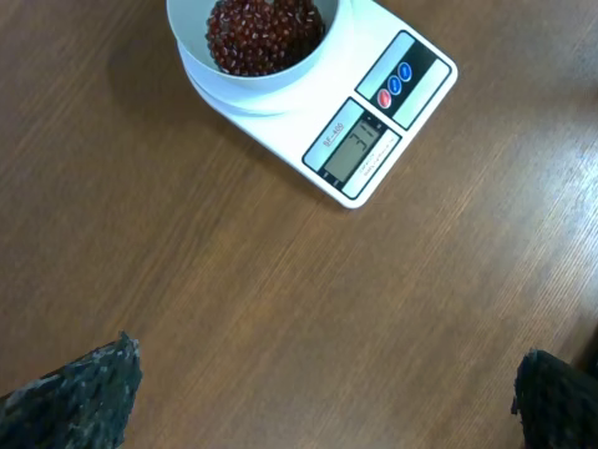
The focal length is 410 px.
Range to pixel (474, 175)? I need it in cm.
Around 33.5 cm
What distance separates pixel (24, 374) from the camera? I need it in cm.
Around 35.9 cm
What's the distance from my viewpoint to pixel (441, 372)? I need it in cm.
Around 32.1 cm
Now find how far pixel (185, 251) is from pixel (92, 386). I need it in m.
Around 0.279 m
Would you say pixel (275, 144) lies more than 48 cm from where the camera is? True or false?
False
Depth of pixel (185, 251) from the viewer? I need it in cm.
Around 35.5 cm
